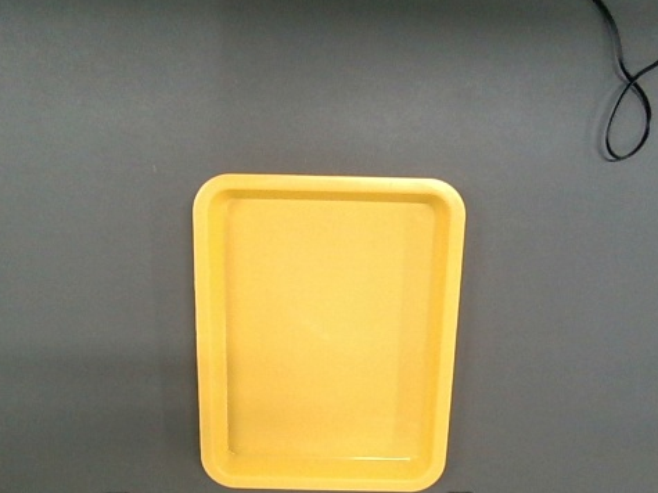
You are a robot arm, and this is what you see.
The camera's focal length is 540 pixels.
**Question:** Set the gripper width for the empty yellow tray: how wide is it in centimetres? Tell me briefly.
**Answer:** roughly 27 cm

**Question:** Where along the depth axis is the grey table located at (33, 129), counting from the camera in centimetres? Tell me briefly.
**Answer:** About 53 cm.

